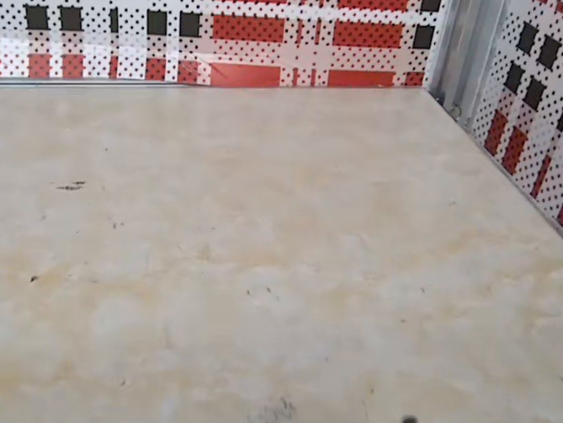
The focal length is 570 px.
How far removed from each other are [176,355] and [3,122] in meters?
0.276

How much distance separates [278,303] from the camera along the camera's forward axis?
0.995ft

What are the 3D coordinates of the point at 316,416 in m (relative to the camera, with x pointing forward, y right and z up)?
(0.253, 0.013, -0.080)

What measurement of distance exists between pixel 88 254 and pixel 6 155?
13.4 centimetres

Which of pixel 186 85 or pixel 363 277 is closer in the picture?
pixel 363 277

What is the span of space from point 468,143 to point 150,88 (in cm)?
28.0

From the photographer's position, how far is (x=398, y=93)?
1.772 ft

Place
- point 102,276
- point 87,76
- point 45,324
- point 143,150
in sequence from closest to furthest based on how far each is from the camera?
1. point 45,324
2. point 102,276
3. point 143,150
4. point 87,76

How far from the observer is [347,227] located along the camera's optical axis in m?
0.361

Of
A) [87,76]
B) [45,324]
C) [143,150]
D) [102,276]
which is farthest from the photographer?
[87,76]

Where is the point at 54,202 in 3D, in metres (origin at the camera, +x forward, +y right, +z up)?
(0.351, -0.148, 0.006)

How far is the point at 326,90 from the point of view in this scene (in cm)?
53.1

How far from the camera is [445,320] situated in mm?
309

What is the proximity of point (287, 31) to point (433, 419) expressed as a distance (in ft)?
1.170

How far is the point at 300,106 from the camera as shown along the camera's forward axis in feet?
1.643

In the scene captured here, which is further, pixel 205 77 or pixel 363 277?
pixel 205 77

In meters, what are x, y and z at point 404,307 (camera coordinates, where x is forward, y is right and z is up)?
(0.312, 0.062, -0.045)

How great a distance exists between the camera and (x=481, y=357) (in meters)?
0.292

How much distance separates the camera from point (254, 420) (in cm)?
24.6

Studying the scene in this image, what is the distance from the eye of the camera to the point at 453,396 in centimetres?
27.2

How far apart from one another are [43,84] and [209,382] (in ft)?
1.162

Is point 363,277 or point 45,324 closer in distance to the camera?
point 45,324

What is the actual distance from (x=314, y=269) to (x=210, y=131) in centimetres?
17.0
